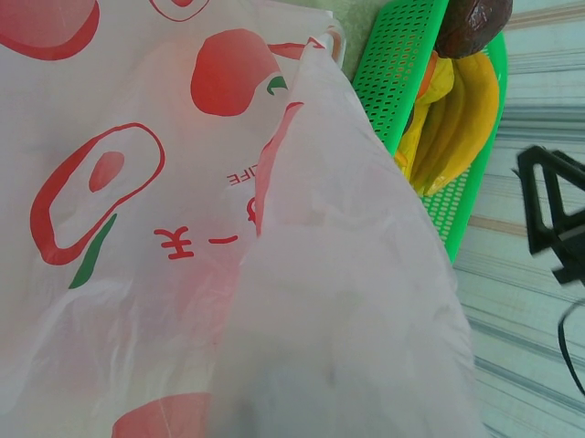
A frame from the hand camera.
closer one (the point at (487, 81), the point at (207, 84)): the point at (207, 84)
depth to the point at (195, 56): 255mm
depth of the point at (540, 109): 782mm
